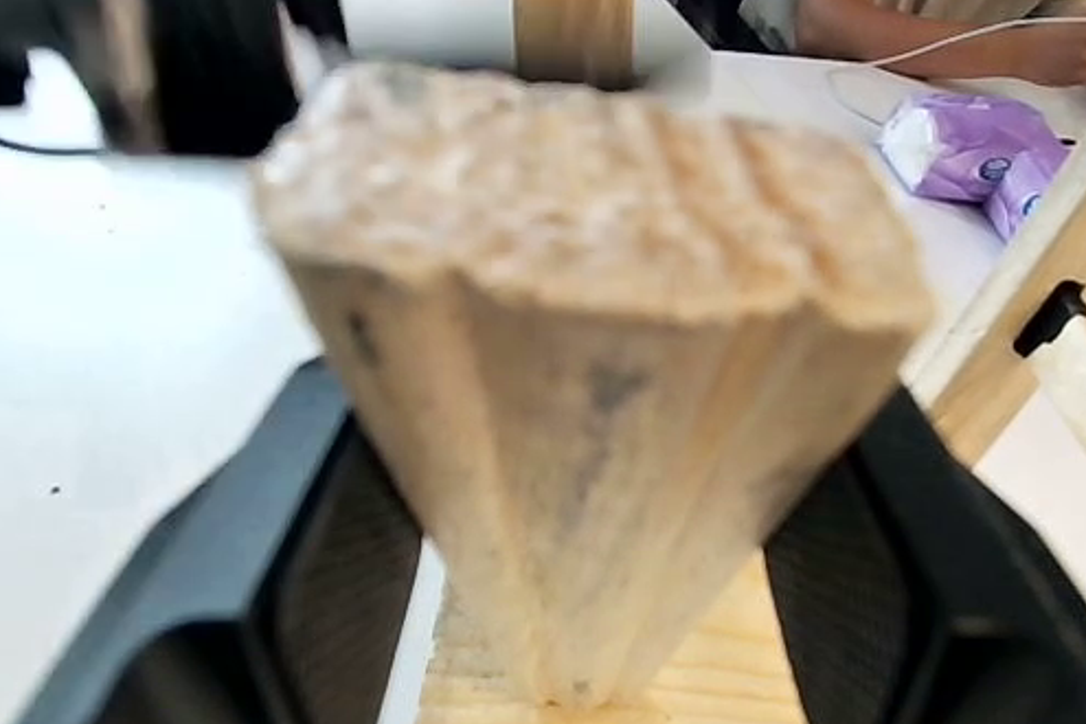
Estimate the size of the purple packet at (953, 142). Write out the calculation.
True span ≈ 11.3 cm
Edge pixels: (904, 181), (1012, 98)
Apparent span = √((1012 - 904)² + (181 - 98)²) = 136 px
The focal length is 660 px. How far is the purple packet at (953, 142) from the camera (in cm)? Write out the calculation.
Depth = focal length × true span / apparent span = 660 × 11.3 / 136 = 54.8 cm
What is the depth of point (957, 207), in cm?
57.6
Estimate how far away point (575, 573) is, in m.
0.079
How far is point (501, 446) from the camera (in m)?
0.061
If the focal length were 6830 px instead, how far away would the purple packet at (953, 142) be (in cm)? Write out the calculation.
Depth = focal length × true span / apparent span = 6830 × 11.3 / 136 = 567.5 cm
